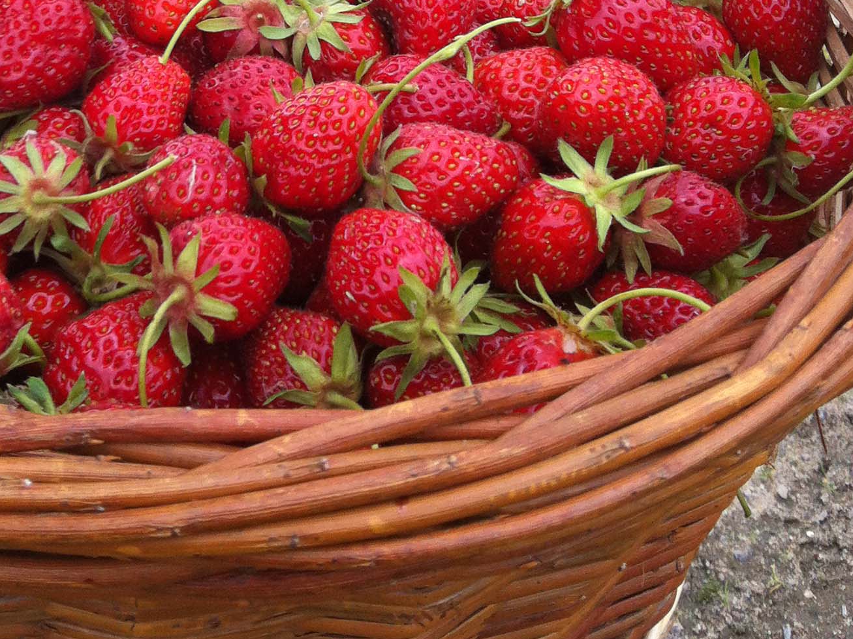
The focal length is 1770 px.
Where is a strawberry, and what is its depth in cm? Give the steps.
Position in the image: (447, 173)
Edge pixels: (381, 167), (517, 180)
Apparent span = sqrt((517 - 381)**2 + (180 - 167)**2) = 137 px
Real span ~ 3.2 cm
Distance from the camera = focal length * real span / apparent span = 1770 * 3.2 / 137 = 41.3 cm
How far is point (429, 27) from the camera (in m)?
0.465
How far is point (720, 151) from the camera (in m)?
0.441
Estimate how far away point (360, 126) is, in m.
0.417
